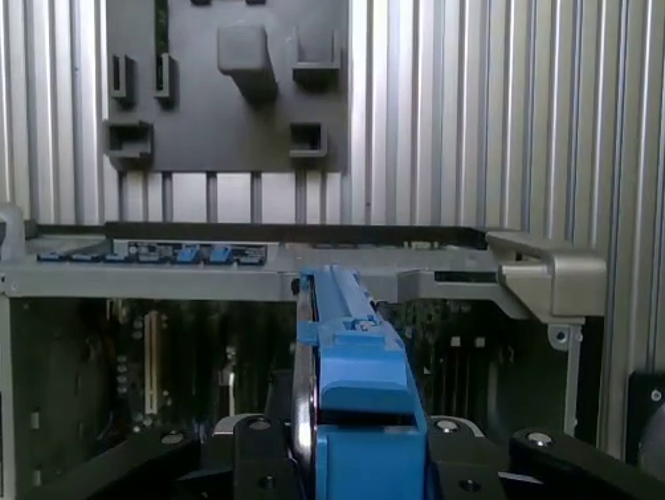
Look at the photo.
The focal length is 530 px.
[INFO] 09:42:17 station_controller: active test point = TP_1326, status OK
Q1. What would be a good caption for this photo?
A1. A gripper holds a blue part in front of an open computer chassis.

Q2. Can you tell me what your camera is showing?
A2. My black gripper has a bright blue part with a metallic side between its fingers, with an open metal computer chassis, circuit boards and a grey plastic panel beyond it.

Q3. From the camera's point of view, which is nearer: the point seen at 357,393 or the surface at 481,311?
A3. point seen at 357,393

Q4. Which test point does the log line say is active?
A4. TP_1326

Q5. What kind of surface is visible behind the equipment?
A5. Behind it is a silvery, ridged surface that looks like metal.

